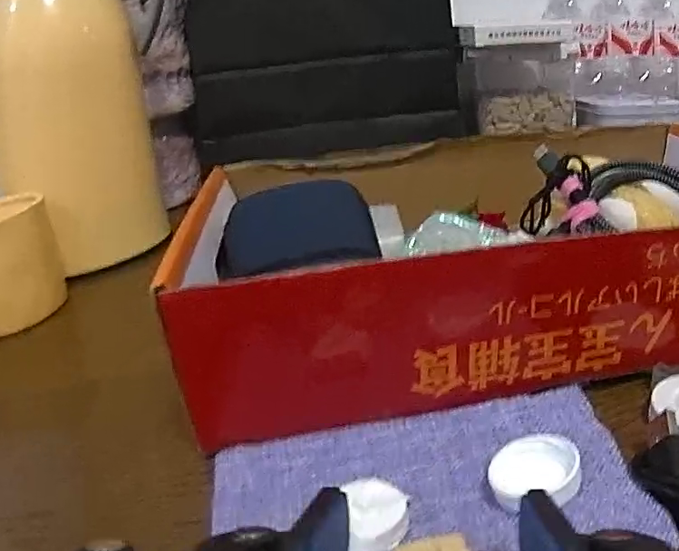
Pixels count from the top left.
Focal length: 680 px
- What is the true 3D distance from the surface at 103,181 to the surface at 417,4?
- 33.1 centimetres.
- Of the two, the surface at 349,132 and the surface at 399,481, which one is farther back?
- The surface at 349,132.
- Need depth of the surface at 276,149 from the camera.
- 64.8 centimetres.
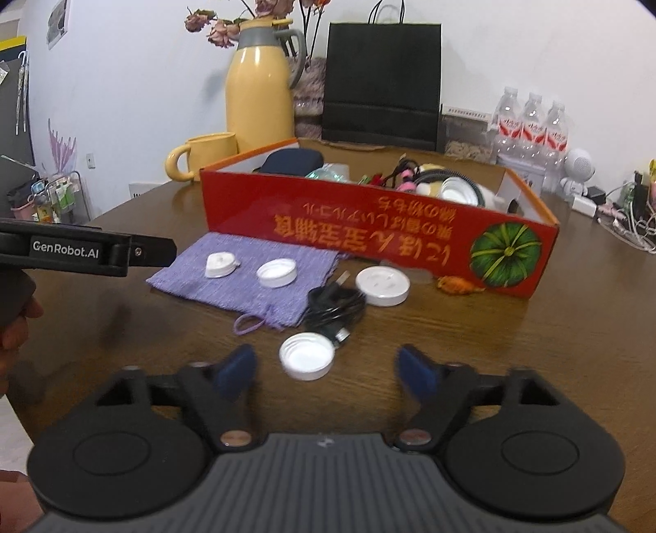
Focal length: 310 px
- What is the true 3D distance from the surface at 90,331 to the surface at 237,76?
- 50.6 centimetres.
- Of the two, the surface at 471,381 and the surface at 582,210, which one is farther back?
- The surface at 582,210.
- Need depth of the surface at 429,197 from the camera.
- 20.8 centimetres.
